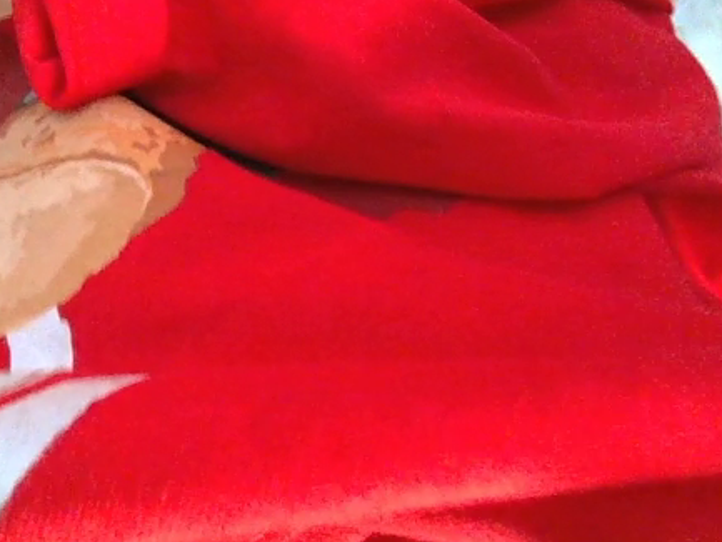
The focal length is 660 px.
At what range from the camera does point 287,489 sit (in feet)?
0.218

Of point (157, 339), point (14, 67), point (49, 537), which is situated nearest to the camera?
point (49, 537)

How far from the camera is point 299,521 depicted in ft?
0.217

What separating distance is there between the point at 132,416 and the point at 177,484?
0.012 meters

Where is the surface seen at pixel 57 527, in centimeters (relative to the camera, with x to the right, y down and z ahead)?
(-3.0, 2.6, 6.3)

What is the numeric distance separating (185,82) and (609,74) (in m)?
0.100

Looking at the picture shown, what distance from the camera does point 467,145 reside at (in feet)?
0.446

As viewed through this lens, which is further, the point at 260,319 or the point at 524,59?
the point at 524,59

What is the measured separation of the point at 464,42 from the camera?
0.453ft

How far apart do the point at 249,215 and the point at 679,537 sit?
6.9 centimetres

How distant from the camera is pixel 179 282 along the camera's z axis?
9.2 cm

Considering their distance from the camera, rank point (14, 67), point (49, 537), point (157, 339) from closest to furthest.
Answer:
point (49, 537), point (157, 339), point (14, 67)

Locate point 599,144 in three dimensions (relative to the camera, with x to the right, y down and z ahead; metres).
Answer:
(0.050, -0.027, 0.144)

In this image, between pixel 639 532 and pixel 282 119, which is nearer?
pixel 639 532

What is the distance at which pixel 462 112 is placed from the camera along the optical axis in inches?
5.25

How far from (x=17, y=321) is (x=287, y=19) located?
0.074 meters

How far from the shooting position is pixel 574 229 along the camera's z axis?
0.143 metres

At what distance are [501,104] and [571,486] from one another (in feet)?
0.303

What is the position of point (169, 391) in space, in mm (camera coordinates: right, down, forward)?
(-23, 14, 77)

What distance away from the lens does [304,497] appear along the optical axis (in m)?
0.066

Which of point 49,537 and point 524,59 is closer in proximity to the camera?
point 49,537

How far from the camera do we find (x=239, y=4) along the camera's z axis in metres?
0.123

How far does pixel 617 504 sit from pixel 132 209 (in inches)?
3.07
